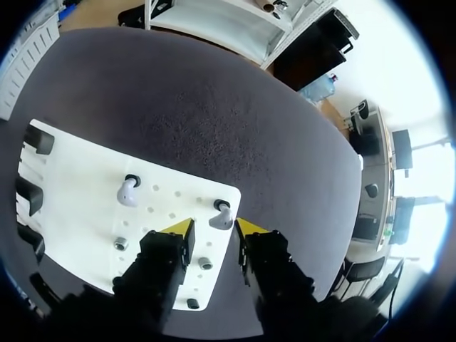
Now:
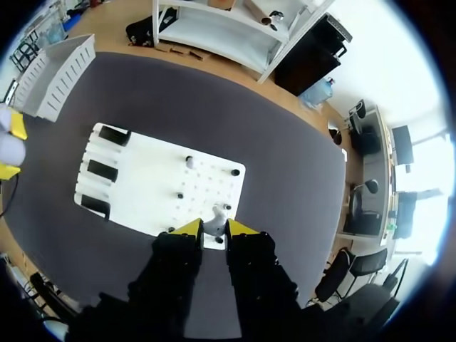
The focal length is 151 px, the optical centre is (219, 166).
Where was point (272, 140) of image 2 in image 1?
[284, 142]
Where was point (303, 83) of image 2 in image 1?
[303, 79]
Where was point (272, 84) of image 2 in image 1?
[270, 77]
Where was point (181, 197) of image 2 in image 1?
[120, 246]
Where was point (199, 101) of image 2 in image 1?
[163, 74]
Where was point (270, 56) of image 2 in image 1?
[270, 48]
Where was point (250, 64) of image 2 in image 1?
[248, 54]
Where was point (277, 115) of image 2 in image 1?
[290, 104]
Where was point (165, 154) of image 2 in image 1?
[95, 169]
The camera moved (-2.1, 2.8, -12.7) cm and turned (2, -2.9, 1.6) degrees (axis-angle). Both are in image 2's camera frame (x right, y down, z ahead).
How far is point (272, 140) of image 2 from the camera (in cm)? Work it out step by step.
In image 1: (284, 142)
Lens distortion: too large to triangulate
Estimated depth ≈ 30.4 cm
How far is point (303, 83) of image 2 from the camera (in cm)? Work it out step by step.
In image 1: (303, 79)
Lens distortion: too large to triangulate
Estimated depth ≈ 118.4 cm
